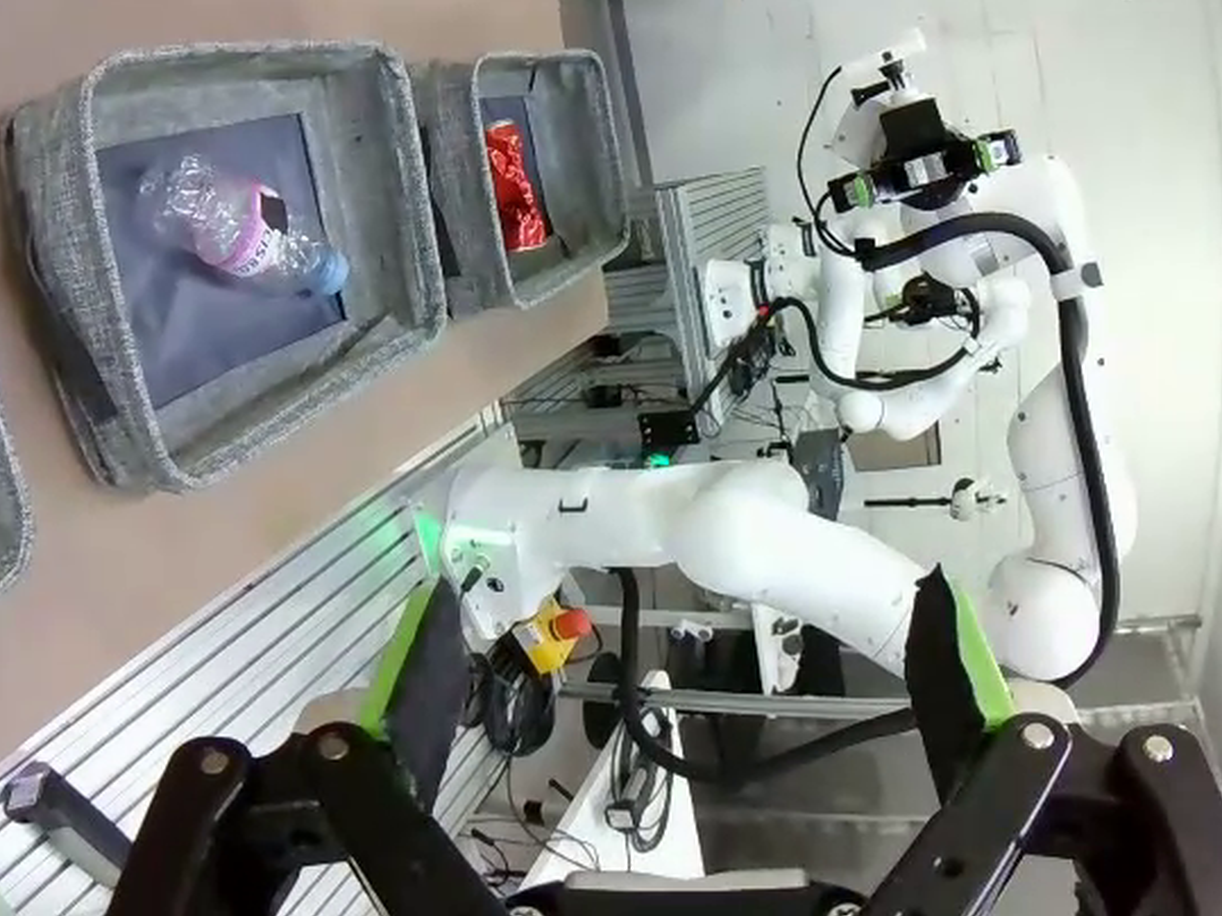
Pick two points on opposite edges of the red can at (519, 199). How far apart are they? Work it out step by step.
Real size ≈ 12.3 cm
Edges: (504, 120), (529, 247)
Size in pixels = √((529 - 504)² + (247 - 120)²) = 129 px
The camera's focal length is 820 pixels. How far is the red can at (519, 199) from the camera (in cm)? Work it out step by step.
Depth = focal length · real size / size in pixels = 820 · 12.3 / 129 = 78.2 cm
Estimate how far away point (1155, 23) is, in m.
2.724
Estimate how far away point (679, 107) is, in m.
3.524
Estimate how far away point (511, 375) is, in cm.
82.9
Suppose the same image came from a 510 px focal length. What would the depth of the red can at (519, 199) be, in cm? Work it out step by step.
Depth = focal length · real size / size in pixels = 510 · 12.3 / 129 = 48.6 cm
